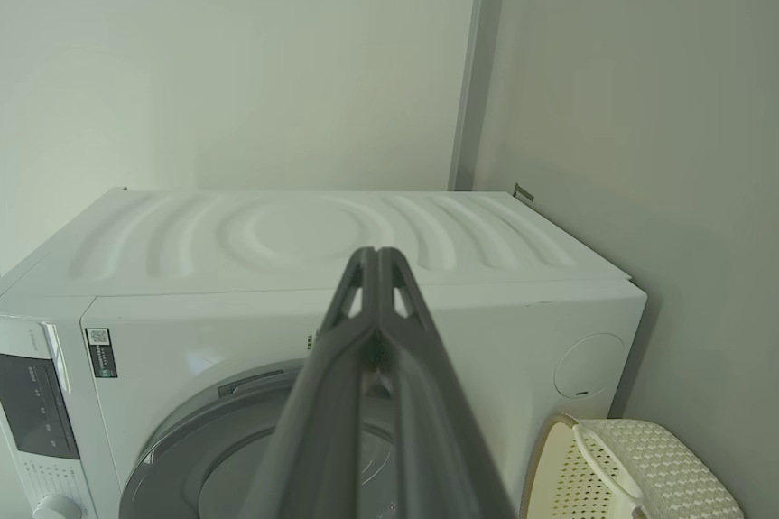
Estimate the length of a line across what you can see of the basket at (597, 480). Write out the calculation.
Physical span: about 20.8 cm
Edge pixels: (526, 480), (717, 480)
Span in the image = 717 - 526 = 191 px
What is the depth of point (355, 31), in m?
0.907
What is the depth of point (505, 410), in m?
0.546
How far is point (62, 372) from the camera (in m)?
0.490
